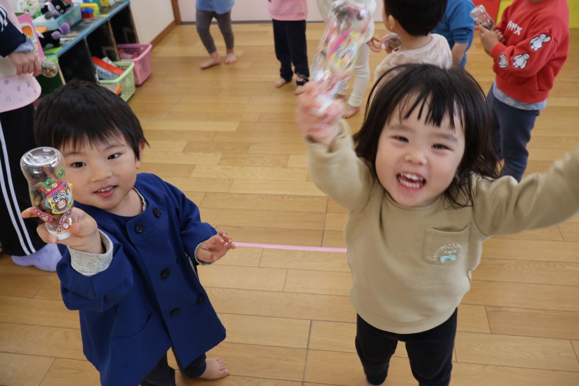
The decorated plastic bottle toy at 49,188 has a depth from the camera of 1.09 m.
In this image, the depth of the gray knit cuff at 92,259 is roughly 1.18 m.
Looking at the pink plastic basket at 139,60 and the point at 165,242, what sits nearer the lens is the point at 165,242.
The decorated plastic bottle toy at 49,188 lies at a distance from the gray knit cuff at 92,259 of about 0.16 m.
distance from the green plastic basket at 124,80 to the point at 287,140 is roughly 0.76 m
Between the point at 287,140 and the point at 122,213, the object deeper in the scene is the point at 287,140.
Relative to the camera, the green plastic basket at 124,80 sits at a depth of 2.76 m.
